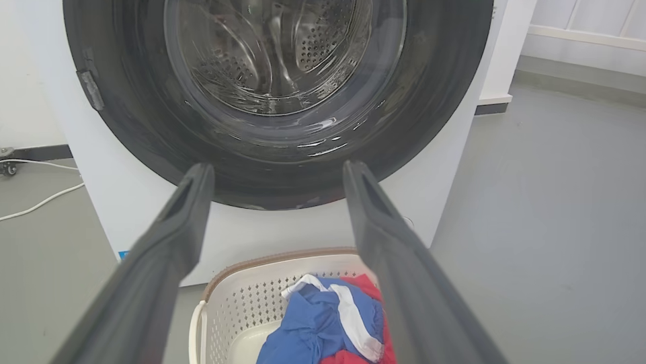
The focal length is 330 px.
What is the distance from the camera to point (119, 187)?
0.467 m

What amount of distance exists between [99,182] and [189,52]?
234mm

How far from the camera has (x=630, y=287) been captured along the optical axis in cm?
72.2

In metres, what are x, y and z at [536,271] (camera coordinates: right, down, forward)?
(0.451, 0.189, 0.751)

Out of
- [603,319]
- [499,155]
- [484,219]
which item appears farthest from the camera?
[499,155]

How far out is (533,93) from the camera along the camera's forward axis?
1.505m

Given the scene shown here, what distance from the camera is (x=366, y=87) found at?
495 mm

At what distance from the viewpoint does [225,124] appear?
1.526 ft

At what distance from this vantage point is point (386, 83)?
1.528ft

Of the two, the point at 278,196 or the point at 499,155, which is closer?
the point at 278,196

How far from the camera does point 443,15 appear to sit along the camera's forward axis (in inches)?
15.65

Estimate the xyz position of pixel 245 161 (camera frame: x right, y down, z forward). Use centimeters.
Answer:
(-11.2, -2.9, 46.8)

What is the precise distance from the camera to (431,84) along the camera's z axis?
0.448 metres

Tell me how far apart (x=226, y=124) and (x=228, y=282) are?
251 millimetres

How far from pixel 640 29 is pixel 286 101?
1831mm

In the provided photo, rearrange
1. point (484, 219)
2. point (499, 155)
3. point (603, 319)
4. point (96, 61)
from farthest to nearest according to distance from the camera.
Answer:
point (499, 155)
point (484, 219)
point (603, 319)
point (96, 61)

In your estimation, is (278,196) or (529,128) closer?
(278,196)

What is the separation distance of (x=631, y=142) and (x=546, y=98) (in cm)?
38.3

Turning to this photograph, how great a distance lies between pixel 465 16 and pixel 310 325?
467 millimetres

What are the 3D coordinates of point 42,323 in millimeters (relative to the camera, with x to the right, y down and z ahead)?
(-529, 271, 587)

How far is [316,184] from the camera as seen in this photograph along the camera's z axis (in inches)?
19.67

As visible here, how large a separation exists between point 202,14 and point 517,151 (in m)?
1.081

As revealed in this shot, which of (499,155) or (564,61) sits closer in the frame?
(499,155)
